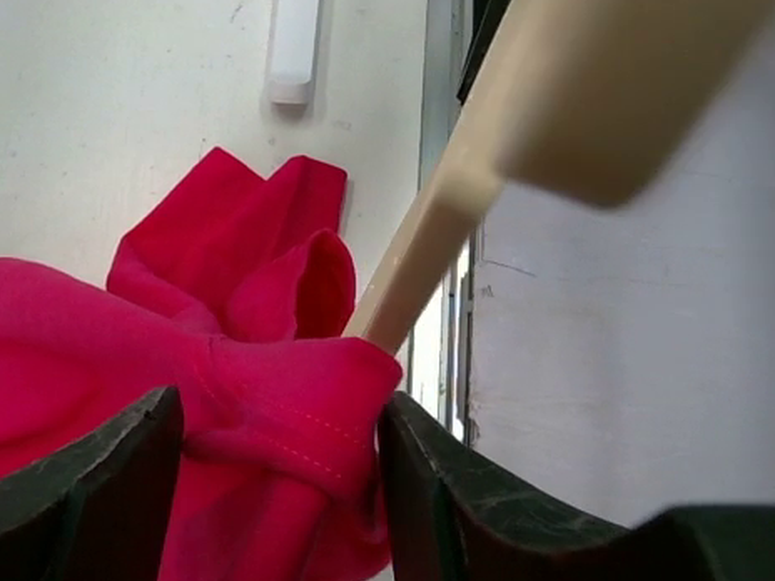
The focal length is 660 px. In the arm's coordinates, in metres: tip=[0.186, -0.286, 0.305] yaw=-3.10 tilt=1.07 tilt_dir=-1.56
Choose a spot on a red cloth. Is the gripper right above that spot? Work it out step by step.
Red cloth: at (234, 272)
Where the gripper would land: (277, 403)
Gap right in the image ≈ -0.023 m
Gap up in the image ≈ 0.104 m
Image right, in the arm's axes = (cos(yaw), sin(yaw)) = (cos(-3.10), sin(-3.10)) = (-0.999, -0.042)
Image up, in the arm's axes = (-sin(yaw), cos(yaw)) = (0.042, -0.999)
Move = gap right × image right + gap up × image up = -0.023 × (-0.999, -0.042) + 0.104 × (0.042, -0.999) = (0.027, -0.103) m
New position = tip + move = (0.186, -0.286) + (0.027, -0.103) = (0.213, -0.389) m
Distance to move = √(0.027² + (-0.103)²) = 0.106 m
Lined up (within 0.02 m)? 0.106 ≥ 0.02, so no
